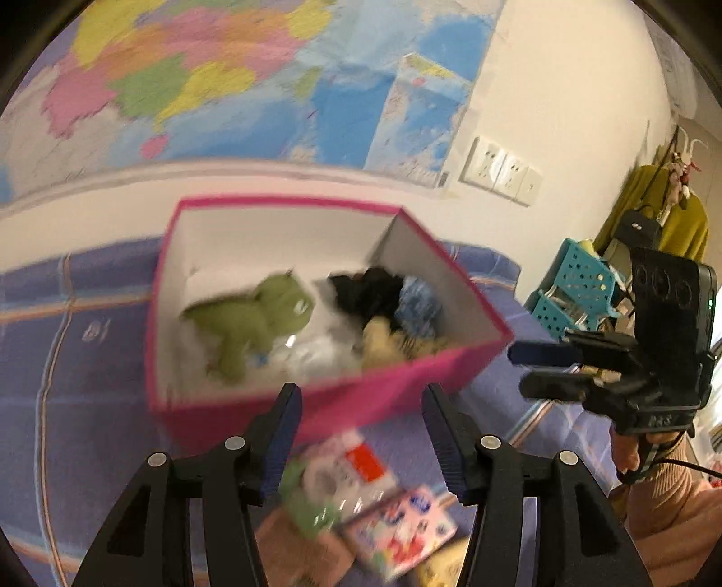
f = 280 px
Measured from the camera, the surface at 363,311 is 32 cm away.
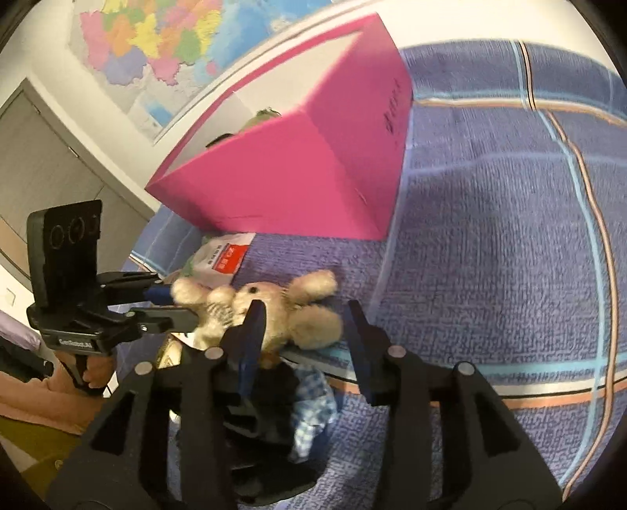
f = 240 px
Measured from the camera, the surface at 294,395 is 10 cm away.
